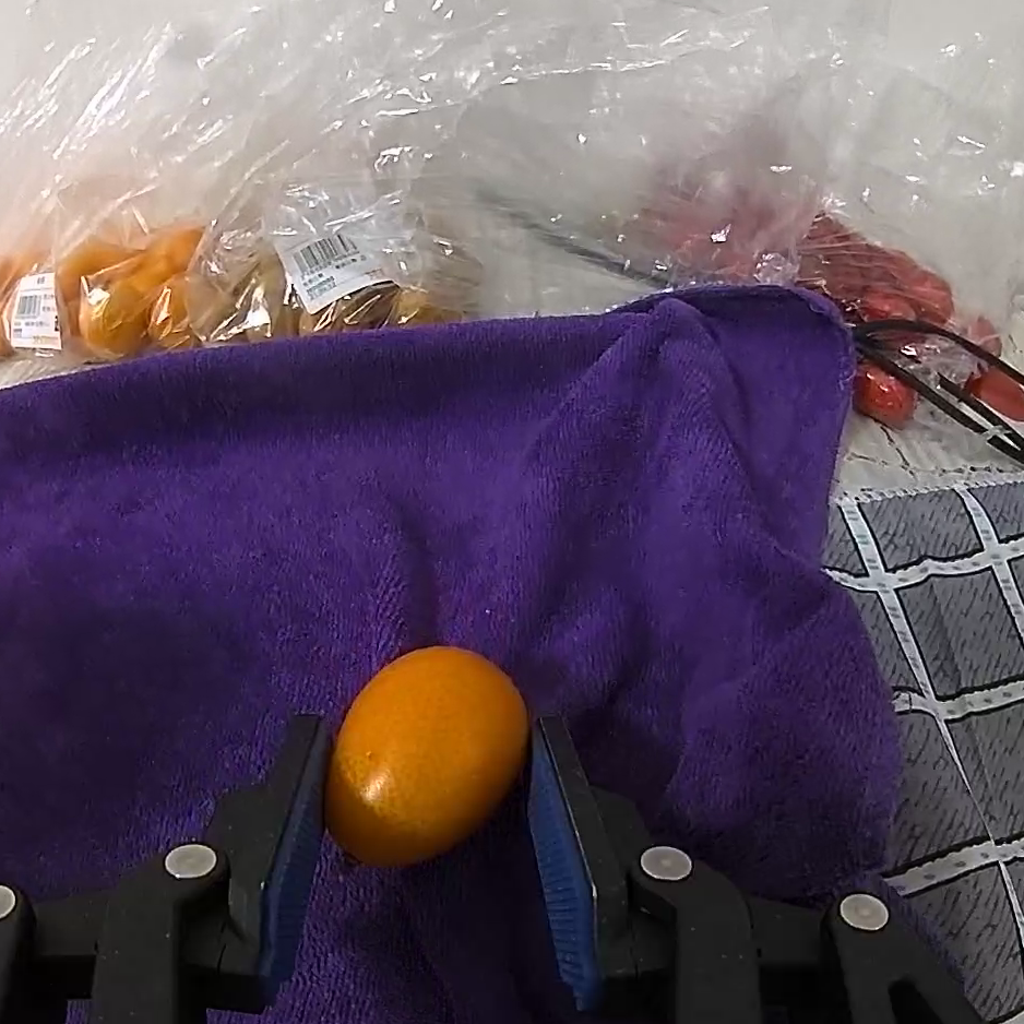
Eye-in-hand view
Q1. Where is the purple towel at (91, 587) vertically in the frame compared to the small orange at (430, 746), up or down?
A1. up

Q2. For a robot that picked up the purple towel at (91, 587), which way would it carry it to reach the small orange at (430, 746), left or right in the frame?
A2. right

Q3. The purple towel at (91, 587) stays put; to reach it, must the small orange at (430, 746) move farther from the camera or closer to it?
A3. farther

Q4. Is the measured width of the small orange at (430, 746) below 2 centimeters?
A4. no

